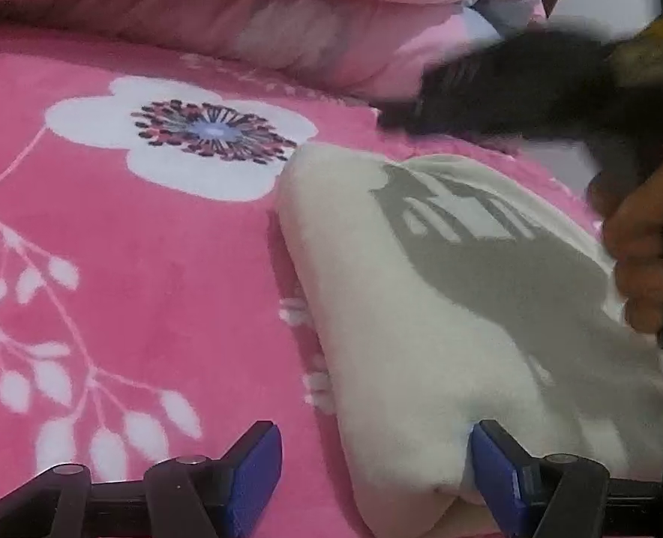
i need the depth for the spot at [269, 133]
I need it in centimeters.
roughly 47.3 centimeters
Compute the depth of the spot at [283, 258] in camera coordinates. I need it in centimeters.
roughly 29.4 centimeters
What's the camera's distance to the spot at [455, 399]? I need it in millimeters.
roughly 167 millimeters
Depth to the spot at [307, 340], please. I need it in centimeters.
roughly 23.6 centimeters
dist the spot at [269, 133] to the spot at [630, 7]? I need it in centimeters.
roughly 171.8 centimeters
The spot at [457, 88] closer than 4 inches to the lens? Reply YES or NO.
NO
